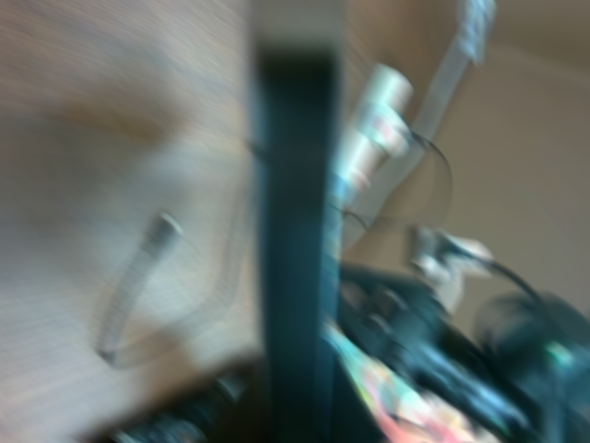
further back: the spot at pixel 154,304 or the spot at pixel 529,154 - the spot at pixel 529,154
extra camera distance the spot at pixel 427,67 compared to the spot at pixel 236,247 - 220 millimeters
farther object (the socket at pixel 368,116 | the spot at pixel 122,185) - the socket at pixel 368,116
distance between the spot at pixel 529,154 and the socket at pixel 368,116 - 464 millimeters
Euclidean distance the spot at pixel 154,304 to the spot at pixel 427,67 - 604 millimeters
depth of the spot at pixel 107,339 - 381 millimeters
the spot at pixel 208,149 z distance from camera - 367 millimeters
